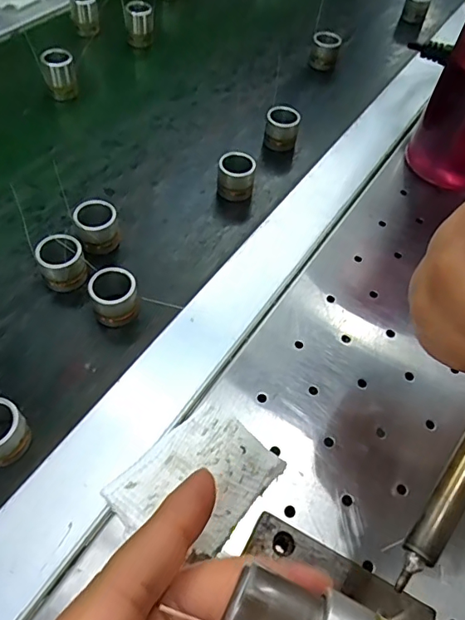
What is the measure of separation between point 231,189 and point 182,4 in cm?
32.7

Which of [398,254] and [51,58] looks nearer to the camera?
[398,254]

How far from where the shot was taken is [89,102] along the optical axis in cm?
39.8

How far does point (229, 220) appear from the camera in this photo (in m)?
0.333

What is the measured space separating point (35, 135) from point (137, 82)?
0.110 metres

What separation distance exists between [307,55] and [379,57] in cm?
9.0

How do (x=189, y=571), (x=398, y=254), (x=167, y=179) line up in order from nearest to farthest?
(x=189, y=571) → (x=398, y=254) → (x=167, y=179)

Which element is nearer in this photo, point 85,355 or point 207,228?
point 85,355

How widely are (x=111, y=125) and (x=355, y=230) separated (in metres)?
0.204

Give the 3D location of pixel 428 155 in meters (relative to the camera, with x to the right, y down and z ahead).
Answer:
(0.148, -0.116, 0.370)

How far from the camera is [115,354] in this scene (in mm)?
266

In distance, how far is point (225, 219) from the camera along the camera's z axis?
1.088ft

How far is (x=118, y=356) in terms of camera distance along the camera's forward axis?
264mm

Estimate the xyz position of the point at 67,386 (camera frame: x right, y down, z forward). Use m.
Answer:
(-0.086, 0.040, 0.255)

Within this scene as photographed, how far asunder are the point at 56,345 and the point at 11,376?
0.090 feet

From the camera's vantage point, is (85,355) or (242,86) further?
(242,86)

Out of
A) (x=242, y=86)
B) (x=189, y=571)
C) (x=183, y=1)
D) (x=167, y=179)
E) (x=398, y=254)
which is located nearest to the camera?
(x=189, y=571)

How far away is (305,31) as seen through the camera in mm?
472

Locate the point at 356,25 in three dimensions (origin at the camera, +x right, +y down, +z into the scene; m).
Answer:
(0.136, -0.312, 0.537)

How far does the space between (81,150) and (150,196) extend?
0.070m

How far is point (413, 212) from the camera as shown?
1.108ft

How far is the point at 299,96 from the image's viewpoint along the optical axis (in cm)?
42.8

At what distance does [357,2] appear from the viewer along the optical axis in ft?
1.853
